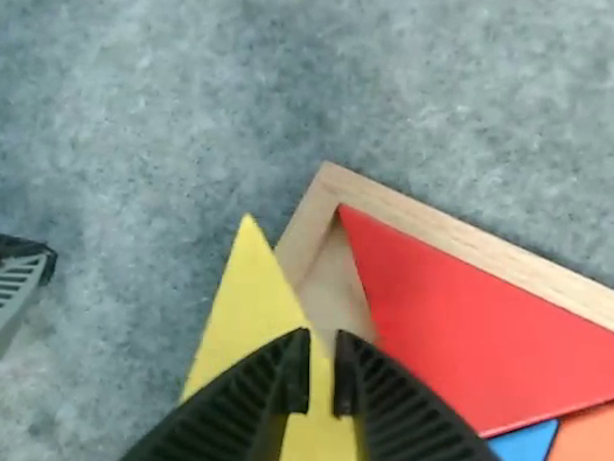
### 40 cm — is pixel 111,137 closer than that to the camera? (yes/no)
Yes.

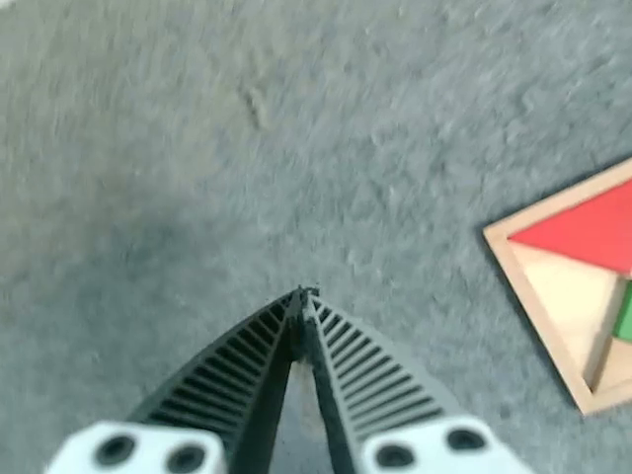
### 15 cm — is pixel 133,311 closer than that to the camera? (yes/no)
No.

